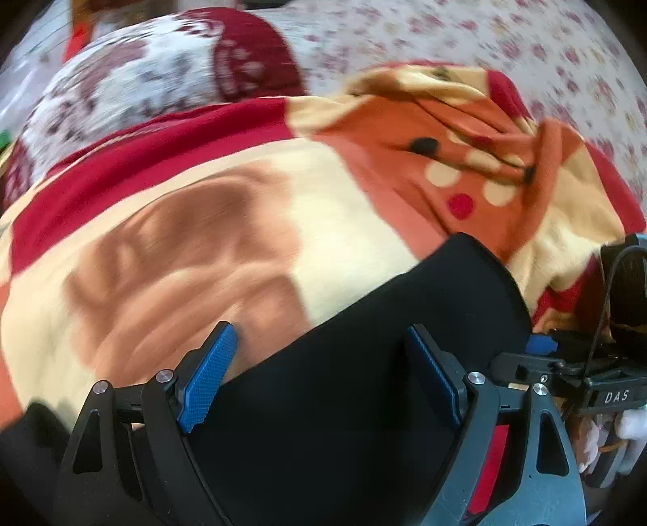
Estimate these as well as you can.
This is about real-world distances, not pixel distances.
The distance from the spot at pixel [321, 322] to the spot at pixel [326, 237] is 5.8 centimeters.
The z-distance from the camera to the spot at pixel [431, 152] is 21.5 centimeters.
The straight-line distance between the spot at pixel [431, 152] and the spot at pixel [320, 306] is 19.3 centimeters.
From the spot at pixel [297, 185] to the spot at pixel [260, 212] it is 3.7 centimeters.
From the lens, the spot at pixel [326, 237] is about 16.3 centimeters away.
